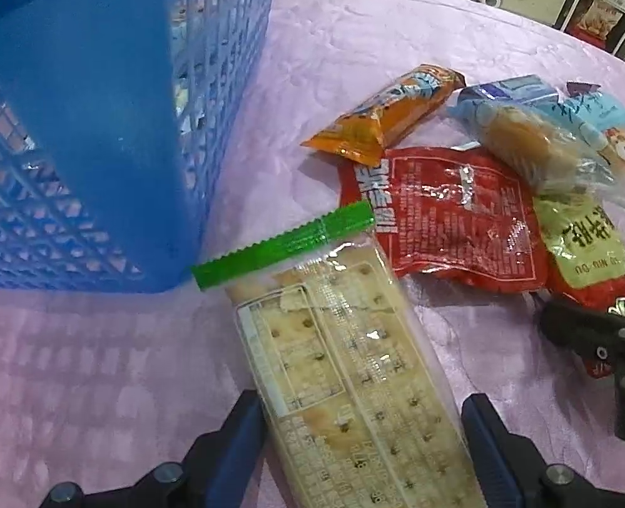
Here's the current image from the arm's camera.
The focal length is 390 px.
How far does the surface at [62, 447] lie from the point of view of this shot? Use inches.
4.2 inches
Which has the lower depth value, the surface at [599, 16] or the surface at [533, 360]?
the surface at [533, 360]
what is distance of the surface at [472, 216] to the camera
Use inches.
5.8 inches
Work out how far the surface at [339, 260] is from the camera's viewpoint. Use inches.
5.3 inches
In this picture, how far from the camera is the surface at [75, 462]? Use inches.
4.1 inches
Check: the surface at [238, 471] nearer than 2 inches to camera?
nope
